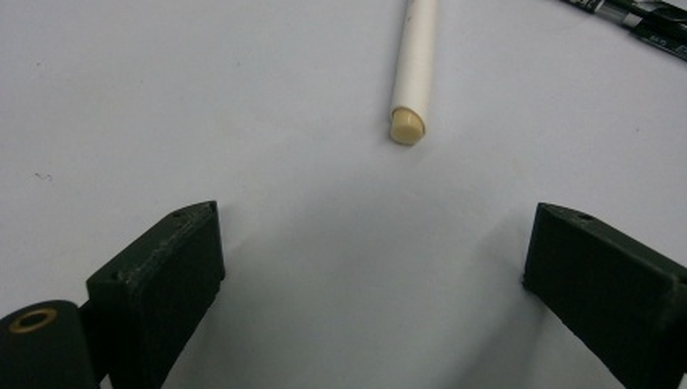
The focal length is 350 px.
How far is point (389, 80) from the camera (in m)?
0.135
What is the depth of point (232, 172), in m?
0.117
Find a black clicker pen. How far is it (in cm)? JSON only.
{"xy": [655, 20], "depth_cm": 14.0}
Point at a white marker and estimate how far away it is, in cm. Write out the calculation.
Location: (413, 67)
Edge pixels: (397, 69), (431, 74)
Size in pixels = sqrt((431 - 397)^2 + (74 - 69)^2) = 34 px
Real size: about 1.2 cm
Distance = focal length * real size / size in pixels = 350 * 1.2 / 34 = 12.4 cm
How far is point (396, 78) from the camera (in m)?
0.129
